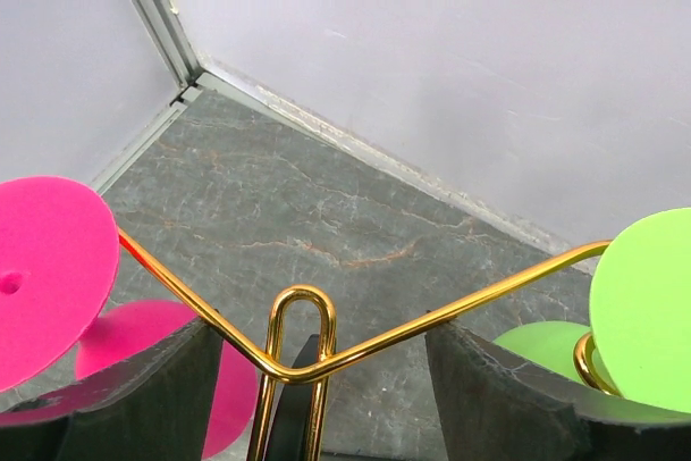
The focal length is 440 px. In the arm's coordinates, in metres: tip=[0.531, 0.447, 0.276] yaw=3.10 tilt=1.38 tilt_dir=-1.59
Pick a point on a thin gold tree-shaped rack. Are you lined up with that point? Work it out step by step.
Thin gold tree-shaped rack: pixel (266, 360)
Going straight down, the gripper lands at: (356, 433)
Offset right in the picture ≈ -0.013 m
Offset up in the picture ≈ -0.018 m, ignoring height (the point only appears above the landing spot because of the viewpoint)
Picture right, in the arm's axes = (cos(yaw), sin(yaw)) = (cos(3.10), sin(3.10)) = (-0.999, 0.042)
Picture up, in the arm's axes = (-sin(yaw), cos(yaw)) = (-0.042, -0.999)
Move = offset right * picture right + offset up * picture up = -0.013 * (-0.999, 0.042) + (-0.018) * (-0.042, -0.999) = (0.014, 0.017) m
Target = tip + move = (0.531, 0.447) + (0.014, 0.017) = (0.545, 0.464) m
Distance to move = sqrt(0.014^2 + 0.017^2) = 0.022 m
Lined up (within 0.02 m)? 0.022 >= 0.02, so no
